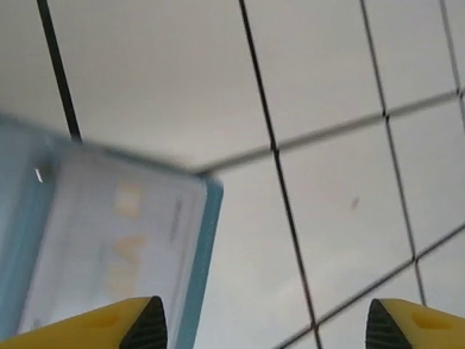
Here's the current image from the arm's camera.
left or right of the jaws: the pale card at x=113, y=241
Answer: left
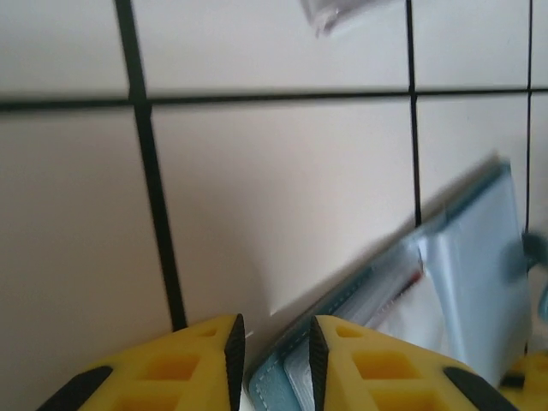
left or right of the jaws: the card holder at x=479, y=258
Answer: right
